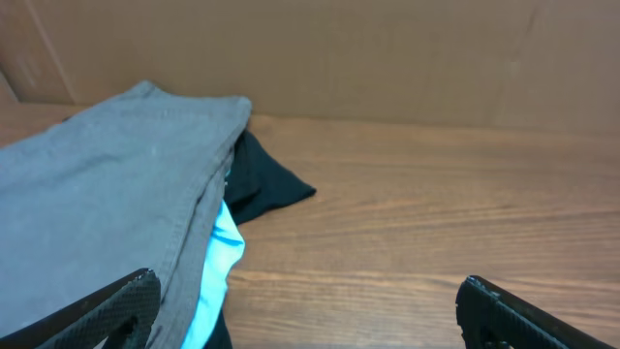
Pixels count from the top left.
Compared with the spot at column 64, row 326, the spot at column 232, row 237 is farther from the lens by 0.263 m.
From the lens, the spot at column 347, row 256 is about 0.326 m away.
Comparing the spot at column 405, row 179 with the spot at column 21, row 121, the nearer to the camera is the spot at column 405, row 179.
The spot at column 405, row 179 and the spot at column 21, row 121 are 0.647 m apart.
